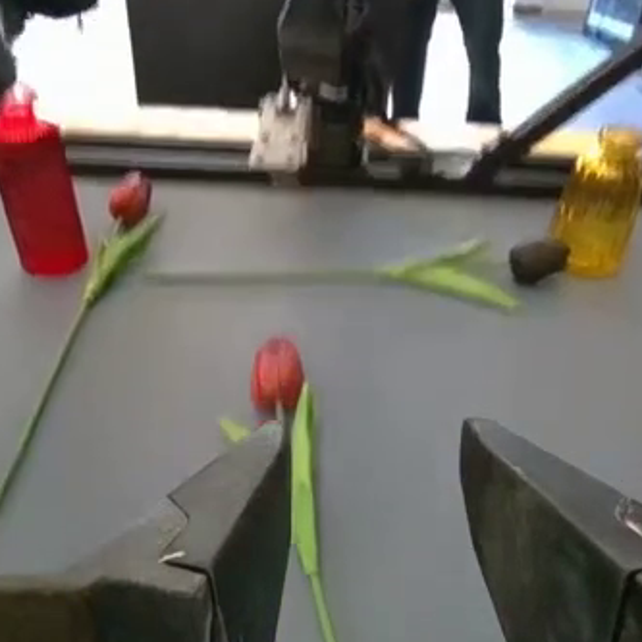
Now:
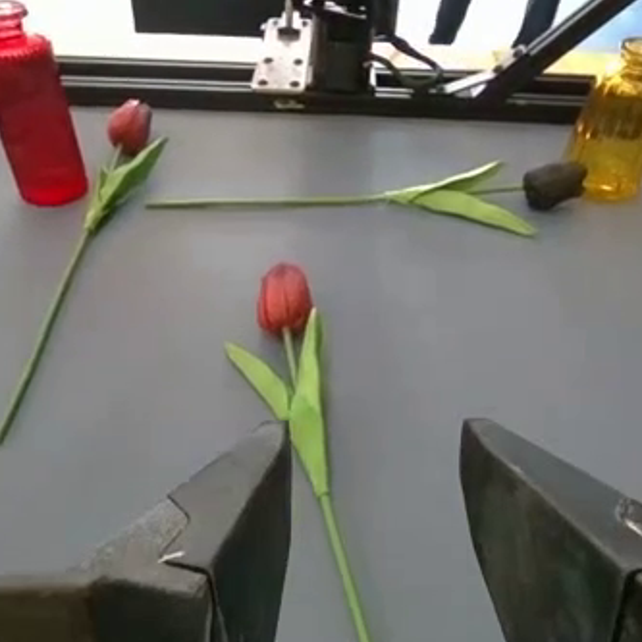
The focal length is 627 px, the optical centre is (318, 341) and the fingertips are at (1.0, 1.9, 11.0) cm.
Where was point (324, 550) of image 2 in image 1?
[313, 630]
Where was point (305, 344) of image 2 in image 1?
[297, 419]
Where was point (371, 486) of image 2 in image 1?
[360, 564]
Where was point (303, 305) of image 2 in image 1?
[296, 380]
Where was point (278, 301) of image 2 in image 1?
[271, 376]
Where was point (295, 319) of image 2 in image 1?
[288, 394]
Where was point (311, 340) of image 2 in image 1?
[303, 415]
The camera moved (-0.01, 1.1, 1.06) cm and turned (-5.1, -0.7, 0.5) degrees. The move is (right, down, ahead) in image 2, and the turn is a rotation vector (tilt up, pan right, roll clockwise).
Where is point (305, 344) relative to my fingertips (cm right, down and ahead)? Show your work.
In image 1: (297, 419)
Lens distortion: small
Corrected for the turn = (297, 419) rotated by (5.1, 0.7, -0.5) degrees = (305, 363)
Disparity in y = 363 - 344 = 19 px
Pixels from centre = 363 - 341 = 22 px
Depth = (focal length * move down - pixels from centre * move ahead) / disparity = (627 * 1.1 - 22 * 1.06) / 19 = (689.7 - 23.32) / 19 = 666.38 / 19 = 35.1 cm
Right of the camera = (x - centre x) * depth / focal length = (305 - 318) * 35.1 / 627 = -0.7 cm
Down from the camera = (y - centre y) * depth / focal length = (344 - 341) * 35.1 / 627 = 0.2 cm
Offset = (right, down, depth) - fingertips = (-0.7, 0.2, 35.1) - (1.0, 1.9, 11.0) = (-1.7, -1.7, 24.1) cm
Between the fingers? no
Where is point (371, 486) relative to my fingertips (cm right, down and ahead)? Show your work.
In image 1: (360, 564)
Lens distortion: small
Corrected for the turn = (360, 564) rotated by (5.1, 0.7, -0.5) degrees = (368, 503)
Disparity in y = 503 - 486 = 17 px
Pixels from centre = 503 - 341 = 162 px
Depth = (focal length * move down - pixels from centre * move ahead) / disparity = (627 * 1.1 - 162 * 1.06) / 17 = (689.7 - 171.72) / 17 = 517.98 / 17 = 30.5 cm
Right of the camera = (x - centre x) * depth / focal length = (371 - 318) * 30.5 / 627 = 2.6 cm
Down from the camera = (y - centre y) * depth / focal length = (486 - 341) * 30.5 / 627 = 7.1 cm
Offset = (right, down, depth) - fingertips = (2.6, 7.1, 30.5) - (1.0, 1.9, 11.0) = (1.6, 5.2, 19.5) cm
Between the fingers? no
